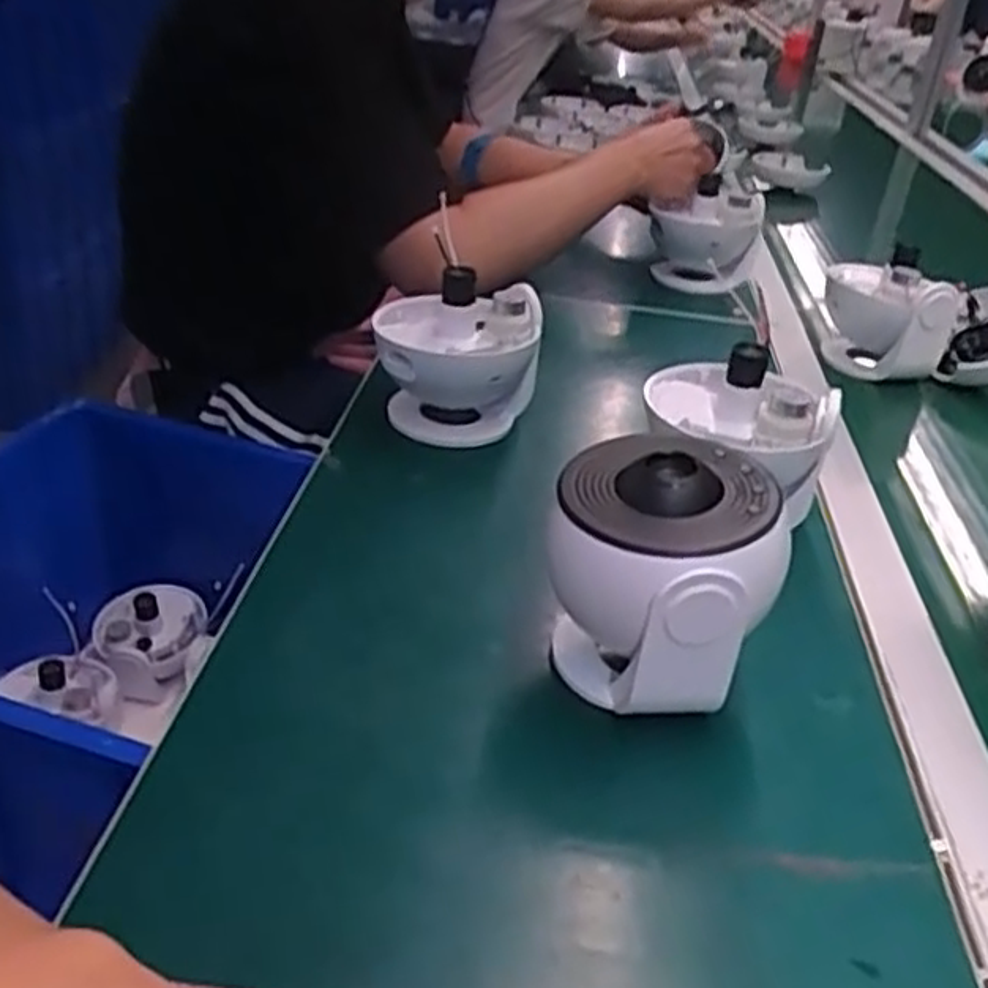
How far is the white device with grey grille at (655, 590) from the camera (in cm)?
48.8
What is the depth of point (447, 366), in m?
0.673
